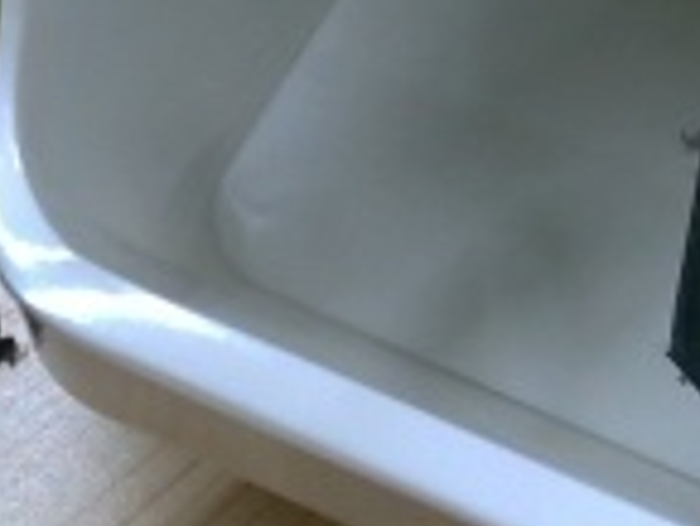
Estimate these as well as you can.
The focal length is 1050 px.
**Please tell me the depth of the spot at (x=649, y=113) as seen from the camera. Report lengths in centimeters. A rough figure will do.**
18 cm

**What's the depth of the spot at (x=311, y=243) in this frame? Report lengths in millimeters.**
159 mm

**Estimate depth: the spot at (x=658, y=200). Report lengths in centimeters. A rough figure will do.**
17 cm

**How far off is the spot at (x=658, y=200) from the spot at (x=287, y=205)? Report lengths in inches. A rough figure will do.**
2 in

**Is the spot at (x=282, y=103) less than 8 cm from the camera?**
no

